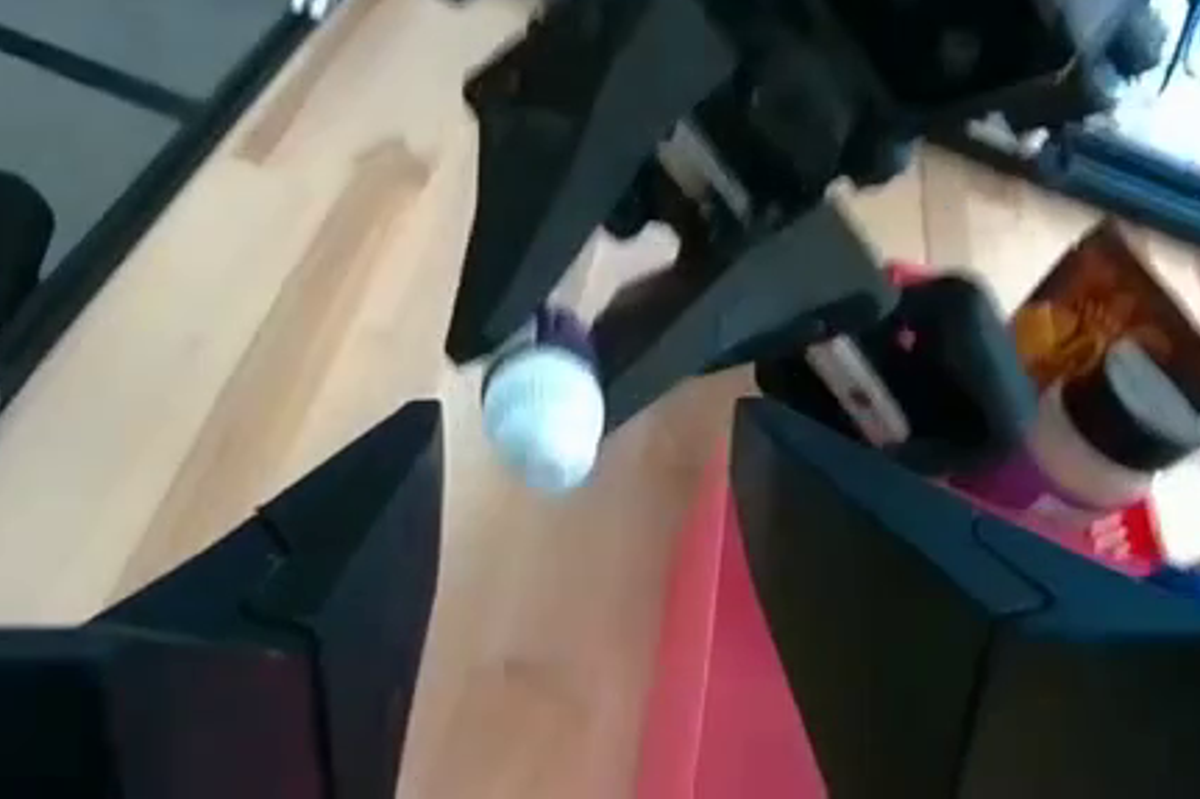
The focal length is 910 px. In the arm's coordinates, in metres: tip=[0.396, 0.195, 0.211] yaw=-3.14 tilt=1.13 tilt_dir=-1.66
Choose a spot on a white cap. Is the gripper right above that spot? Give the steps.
White cap: pixel (541, 393)
Going straight down, the gripper lands at: (590, 488)
Offset right in the picture ~ -0.007 m
Offset up in the picture ~ 0.013 m
Picture right, in the arm's axes = (cos(yaw), sin(yaw)) = (cos(-3.14), sin(-3.14)) = (-1.000, -0.002)
Picture up, in the arm's axes = (-sin(yaw), cos(yaw)) = (0.002, -1.000)
Move = offset right * picture right + offset up * picture up = -0.007 * (-1.000, -0.002) + 0.013 * (0.002, -1.000) = (0.007, -0.013) m
Target = tip + move = (0.396, 0.195) + (0.007, -0.013) = (0.403, 0.182) m
Length of the move = sqrt(0.007**2 + (-0.013)**2) = 0.015 m
Lined up (within 0.02 m)? 0.015 < 0.02, so yes
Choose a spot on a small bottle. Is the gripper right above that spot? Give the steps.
Small bottle: pixel (1117, 427)
Going straight down, the gripper lands at: (590, 488)
Offset right in the picture ~ 0.223 m
Offset up in the picture ~ 0.121 m
Picture right, in the arm's axes = (cos(yaw), sin(yaw)) = (cos(-3.14), sin(-3.14)) = (-1.000, -0.002)
Picture up, in the arm's axes = (-sin(yaw), cos(yaw)) = (0.002, -1.000)
Move = offset right * picture right + offset up * picture up = 0.223 * (-1.000, -0.002) + 0.121 * (0.002, -1.000) = (-0.223, -0.121) m
Target = tip + move = (0.396, 0.195) + (-0.223, -0.121) = (0.173, 0.074) m
Length of the move = sqrt((-0.223)**2 + (-0.121)**2) = 0.254 m
Lined up (within 0.02 m)? 0.254 >= 0.02, so no
